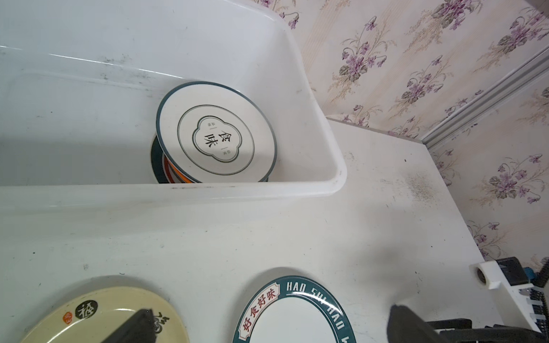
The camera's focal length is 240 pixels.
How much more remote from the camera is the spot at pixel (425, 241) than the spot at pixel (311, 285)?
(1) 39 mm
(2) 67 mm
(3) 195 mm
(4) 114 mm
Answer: 3
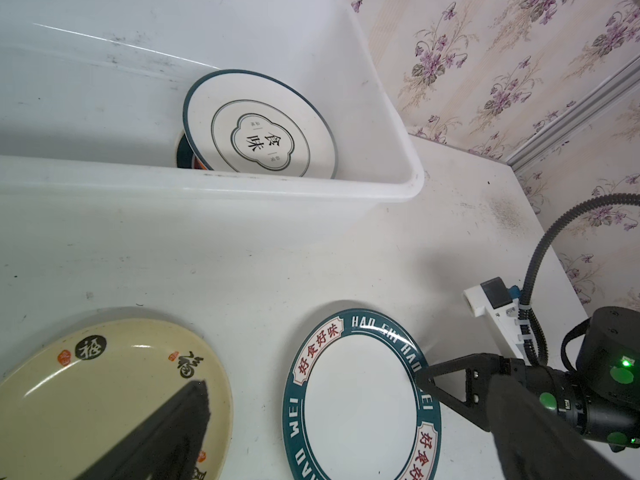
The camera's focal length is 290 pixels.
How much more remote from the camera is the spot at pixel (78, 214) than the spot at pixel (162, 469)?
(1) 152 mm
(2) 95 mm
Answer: 2
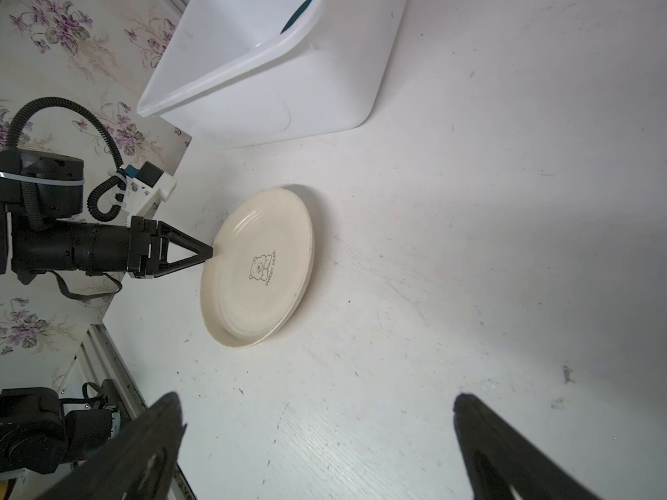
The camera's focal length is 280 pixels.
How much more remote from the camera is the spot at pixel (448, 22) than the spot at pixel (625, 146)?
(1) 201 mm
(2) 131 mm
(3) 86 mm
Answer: 2
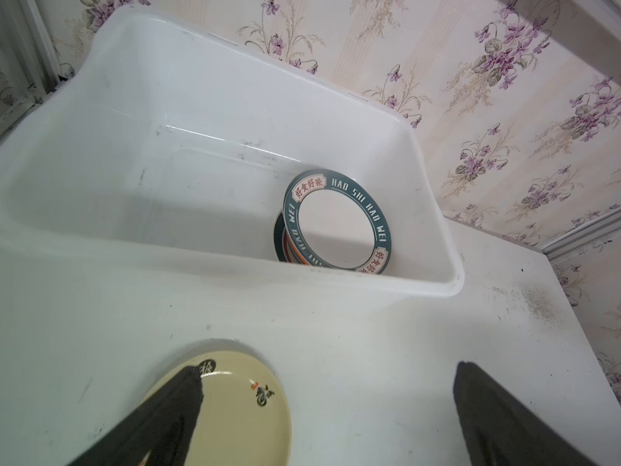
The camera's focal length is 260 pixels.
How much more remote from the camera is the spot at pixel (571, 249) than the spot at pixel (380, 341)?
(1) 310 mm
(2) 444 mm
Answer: 1
